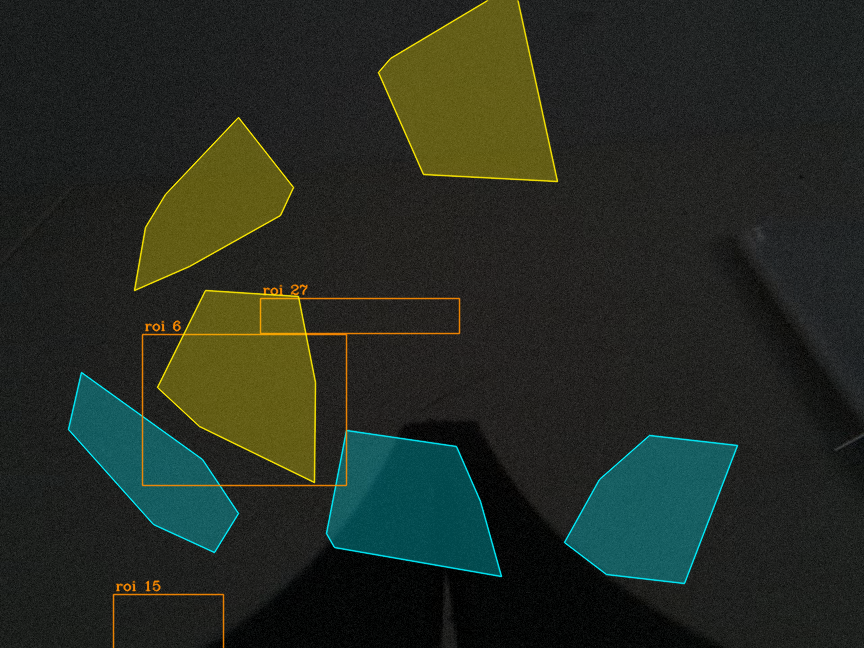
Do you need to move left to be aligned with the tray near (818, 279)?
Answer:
no
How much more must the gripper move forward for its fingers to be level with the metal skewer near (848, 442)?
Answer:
Around 18.6 cm forward.
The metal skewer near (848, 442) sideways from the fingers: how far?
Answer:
My estimate is 20.6 cm to the right.
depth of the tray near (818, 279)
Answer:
I'd estimate 44.7 cm.
